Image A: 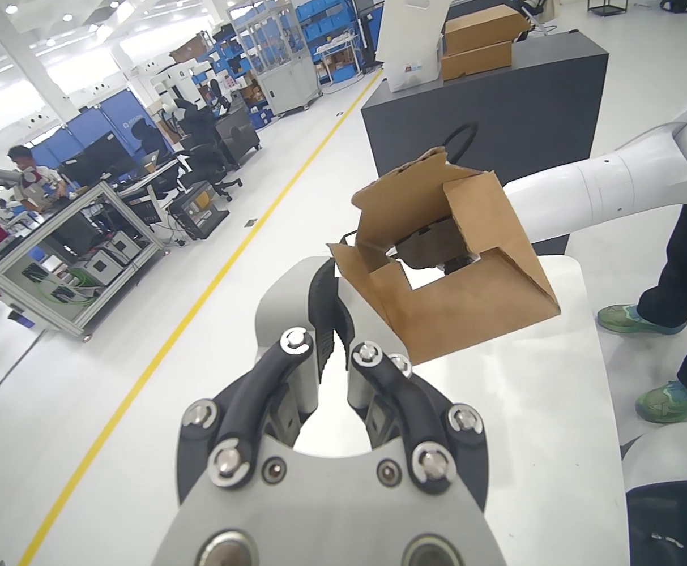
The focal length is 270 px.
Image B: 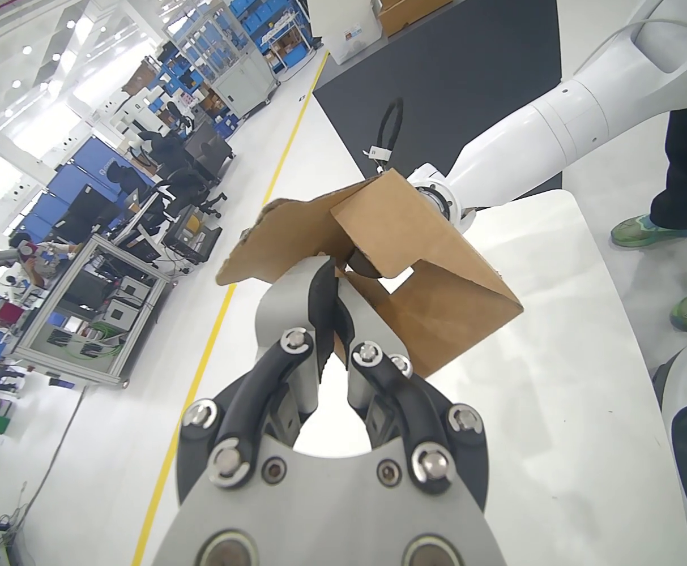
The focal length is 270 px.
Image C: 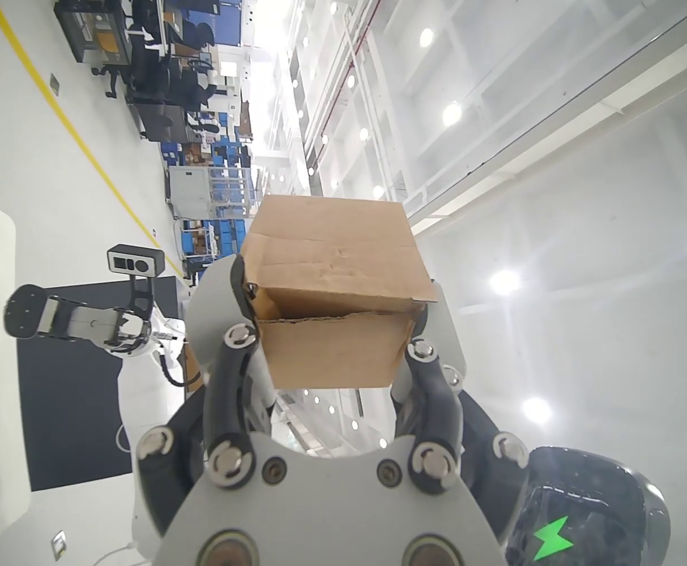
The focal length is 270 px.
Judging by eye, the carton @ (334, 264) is 0.4 ft from the camera.
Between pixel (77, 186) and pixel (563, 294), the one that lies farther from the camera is pixel (563, 294).
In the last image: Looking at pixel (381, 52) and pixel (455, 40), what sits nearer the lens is pixel (455, 40).
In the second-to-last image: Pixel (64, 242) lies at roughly 8.5 ft from the camera.
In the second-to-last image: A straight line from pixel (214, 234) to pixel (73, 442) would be 8.5 ft long.
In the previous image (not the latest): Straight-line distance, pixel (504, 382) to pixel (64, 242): 12.8 ft.
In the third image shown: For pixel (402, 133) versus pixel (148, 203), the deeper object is pixel (402, 133).
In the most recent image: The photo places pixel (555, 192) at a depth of 17.0 ft.
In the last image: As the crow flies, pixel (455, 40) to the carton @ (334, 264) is 26.2 ft.
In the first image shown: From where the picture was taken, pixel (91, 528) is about 3.7 ft away.
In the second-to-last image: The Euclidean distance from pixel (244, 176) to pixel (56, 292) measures 7.9 ft.
